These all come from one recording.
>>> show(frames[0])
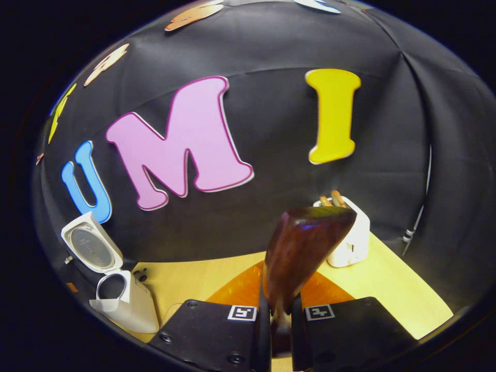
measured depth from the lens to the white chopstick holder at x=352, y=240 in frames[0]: 34.1 cm
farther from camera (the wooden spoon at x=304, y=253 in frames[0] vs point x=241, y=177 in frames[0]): point x=241, y=177 in frames[0]
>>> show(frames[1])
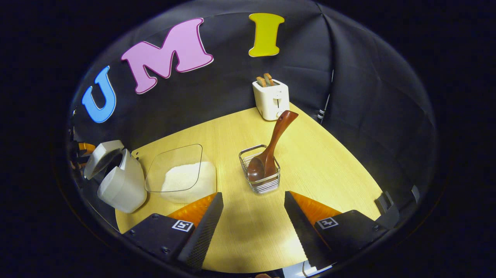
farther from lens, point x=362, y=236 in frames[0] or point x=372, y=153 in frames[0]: point x=372, y=153 in frames[0]
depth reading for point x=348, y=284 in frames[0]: 30.1 cm
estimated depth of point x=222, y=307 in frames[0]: 6.3 cm
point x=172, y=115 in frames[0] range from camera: 31.2 cm
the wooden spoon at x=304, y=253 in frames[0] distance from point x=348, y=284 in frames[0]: 42.8 cm
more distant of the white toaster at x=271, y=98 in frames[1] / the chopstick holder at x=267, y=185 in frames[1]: the white toaster
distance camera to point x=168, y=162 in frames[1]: 37.9 cm
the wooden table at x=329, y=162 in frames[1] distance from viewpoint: 32.3 cm
